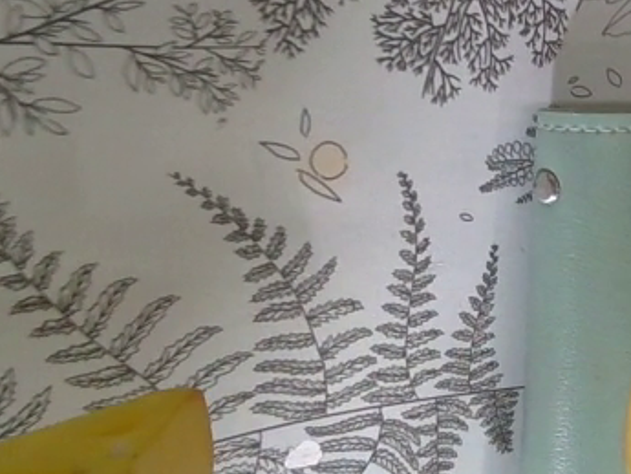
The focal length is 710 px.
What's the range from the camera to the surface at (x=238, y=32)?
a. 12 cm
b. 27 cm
a.
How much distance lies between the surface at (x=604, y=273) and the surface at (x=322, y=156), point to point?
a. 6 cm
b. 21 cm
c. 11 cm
a.
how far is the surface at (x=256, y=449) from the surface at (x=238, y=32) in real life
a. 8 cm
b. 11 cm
a.
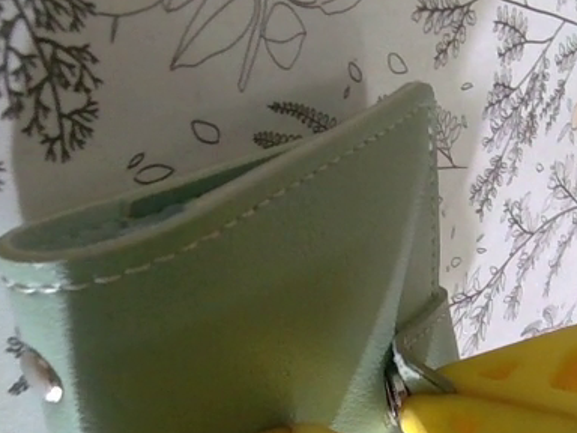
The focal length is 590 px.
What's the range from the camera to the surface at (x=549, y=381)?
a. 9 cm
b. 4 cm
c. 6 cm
a.
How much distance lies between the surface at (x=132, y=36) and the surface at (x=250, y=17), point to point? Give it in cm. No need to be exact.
2 cm
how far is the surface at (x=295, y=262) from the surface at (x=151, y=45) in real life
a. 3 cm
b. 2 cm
a.
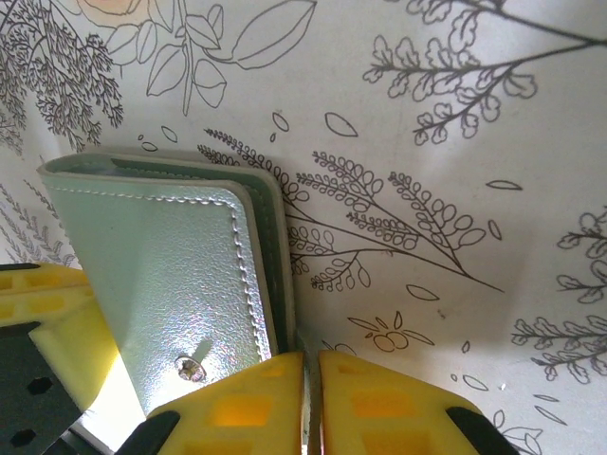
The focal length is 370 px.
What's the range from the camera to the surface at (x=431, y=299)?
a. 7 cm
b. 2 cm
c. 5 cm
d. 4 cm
a.
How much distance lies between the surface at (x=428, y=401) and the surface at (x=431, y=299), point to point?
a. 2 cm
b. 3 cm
a.
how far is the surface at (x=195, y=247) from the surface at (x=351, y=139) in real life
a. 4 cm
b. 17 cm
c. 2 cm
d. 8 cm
a.
